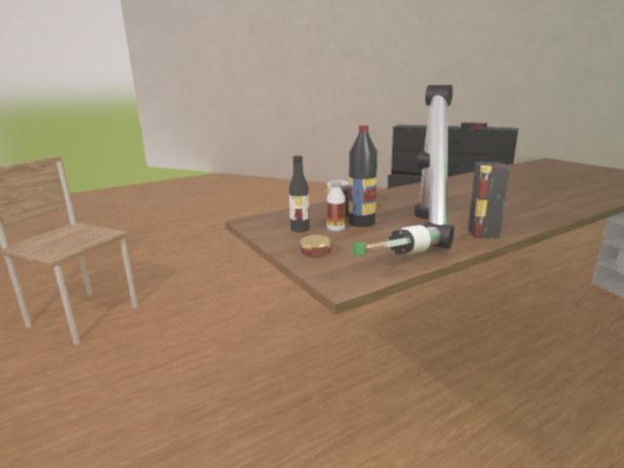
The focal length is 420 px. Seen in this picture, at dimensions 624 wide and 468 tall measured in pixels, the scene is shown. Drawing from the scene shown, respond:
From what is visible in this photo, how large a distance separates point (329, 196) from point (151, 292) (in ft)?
5.701

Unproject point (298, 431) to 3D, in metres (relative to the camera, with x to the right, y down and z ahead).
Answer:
(-0.049, 0.734, 1.573)

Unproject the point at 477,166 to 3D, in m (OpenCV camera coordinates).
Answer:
(0.473, -0.194, 1.211)

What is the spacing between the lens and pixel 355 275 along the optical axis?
102.9 cm

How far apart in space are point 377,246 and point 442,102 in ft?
1.918

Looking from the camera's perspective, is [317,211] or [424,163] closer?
[424,163]

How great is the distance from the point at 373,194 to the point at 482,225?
330 millimetres

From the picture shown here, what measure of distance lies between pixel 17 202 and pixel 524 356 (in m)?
2.584

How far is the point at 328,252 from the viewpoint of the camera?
114.2cm

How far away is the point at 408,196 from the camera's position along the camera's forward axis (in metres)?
1.667

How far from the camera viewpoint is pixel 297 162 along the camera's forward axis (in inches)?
49.37

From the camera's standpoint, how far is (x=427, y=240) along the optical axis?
3.487 feet

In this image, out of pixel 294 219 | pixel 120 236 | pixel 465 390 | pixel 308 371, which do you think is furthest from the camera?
pixel 120 236

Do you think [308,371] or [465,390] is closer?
[465,390]

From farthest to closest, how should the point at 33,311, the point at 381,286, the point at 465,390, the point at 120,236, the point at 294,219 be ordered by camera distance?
the point at 33,311 > the point at 120,236 > the point at 465,390 > the point at 294,219 > the point at 381,286

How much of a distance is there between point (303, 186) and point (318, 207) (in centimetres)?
29.6

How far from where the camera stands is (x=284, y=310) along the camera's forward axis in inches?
93.66

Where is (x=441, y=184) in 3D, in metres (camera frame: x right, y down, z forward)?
(0.358, -0.136, 1.172)

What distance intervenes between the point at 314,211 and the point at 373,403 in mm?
818

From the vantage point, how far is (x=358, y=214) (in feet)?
4.378

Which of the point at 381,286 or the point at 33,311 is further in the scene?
the point at 33,311

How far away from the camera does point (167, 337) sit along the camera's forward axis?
215.6 centimetres

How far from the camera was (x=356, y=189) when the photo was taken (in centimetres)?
131.0
